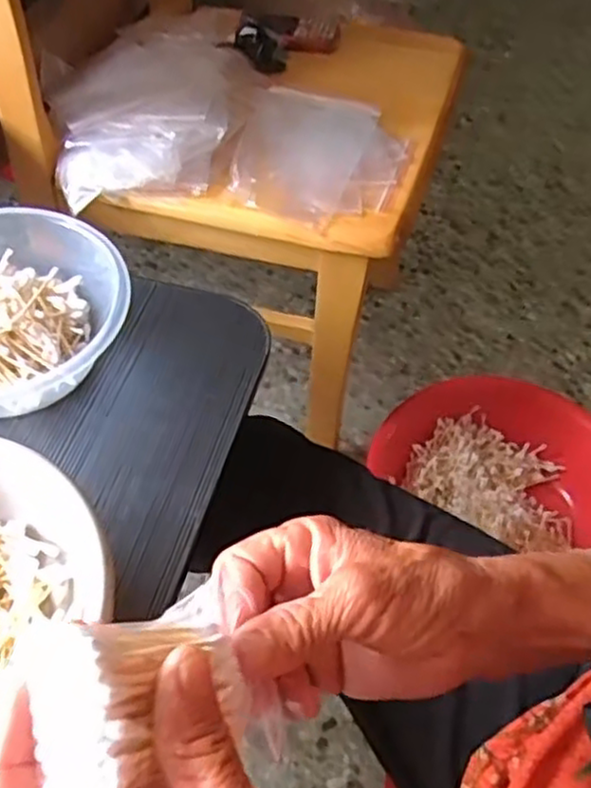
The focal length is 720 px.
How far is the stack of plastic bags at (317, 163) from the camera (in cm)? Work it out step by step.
Edge pixels: (235, 139), (400, 176)
Real size ~ 17.3 cm
Apparent size = sqrt((400 - 235)**2 + (176 - 139)**2) = 169 px
Depth = focal length * real size / apparent size = 720 * 17.3 / 169 = 73.7 cm
